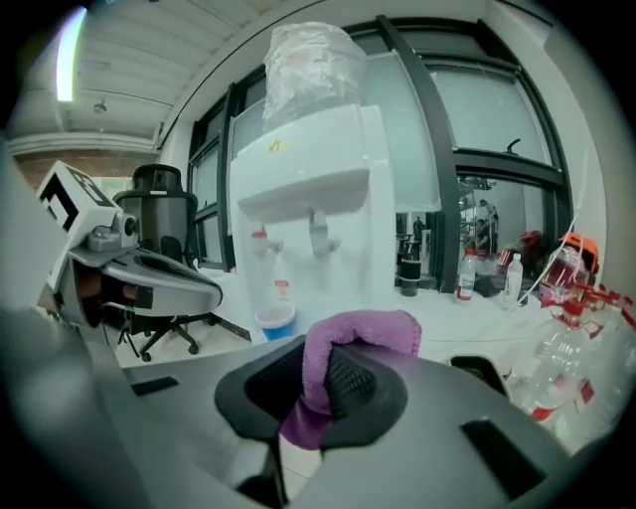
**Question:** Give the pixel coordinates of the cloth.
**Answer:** x=317, y=363

